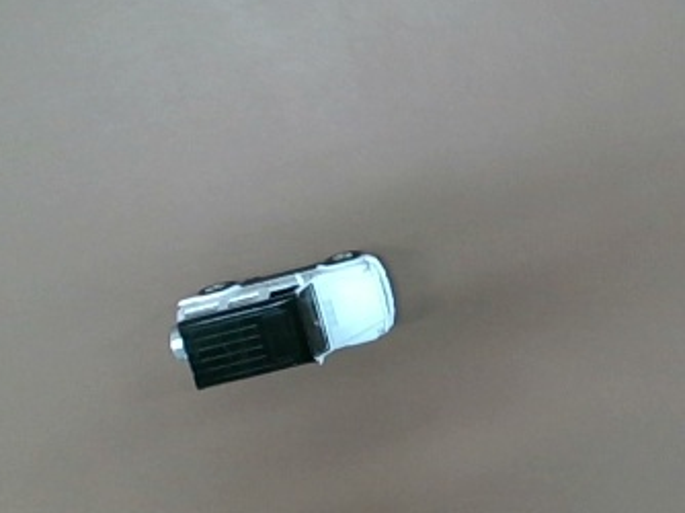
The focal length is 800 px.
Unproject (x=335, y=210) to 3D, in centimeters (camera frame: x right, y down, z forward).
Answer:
(-0.4, -2.8, 48.6)

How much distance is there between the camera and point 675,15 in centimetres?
46.0

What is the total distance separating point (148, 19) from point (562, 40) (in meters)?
0.24

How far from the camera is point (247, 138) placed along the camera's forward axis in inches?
18.77

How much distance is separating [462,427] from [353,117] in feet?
0.69

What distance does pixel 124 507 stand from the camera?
53.0cm

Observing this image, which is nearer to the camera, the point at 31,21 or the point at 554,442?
the point at 31,21

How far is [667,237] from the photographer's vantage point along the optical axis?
489mm

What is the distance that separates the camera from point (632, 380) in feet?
1.67

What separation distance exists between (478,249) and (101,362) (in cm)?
24.8

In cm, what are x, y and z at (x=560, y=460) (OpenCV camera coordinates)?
(14.5, 13.5, 52.2)

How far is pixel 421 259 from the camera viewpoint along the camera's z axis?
49.3 centimetres

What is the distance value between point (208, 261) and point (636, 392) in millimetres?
288

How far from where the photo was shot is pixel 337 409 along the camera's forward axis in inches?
20.27

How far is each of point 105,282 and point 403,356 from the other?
0.19 meters

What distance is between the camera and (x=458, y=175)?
0.48 meters

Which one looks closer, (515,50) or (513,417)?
(515,50)

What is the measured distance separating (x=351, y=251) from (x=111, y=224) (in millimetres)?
147

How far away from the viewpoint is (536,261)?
0.49 metres

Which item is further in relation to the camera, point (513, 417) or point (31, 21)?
point (513, 417)

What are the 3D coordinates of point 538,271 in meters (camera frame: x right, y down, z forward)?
(0.123, 0.010, 0.494)
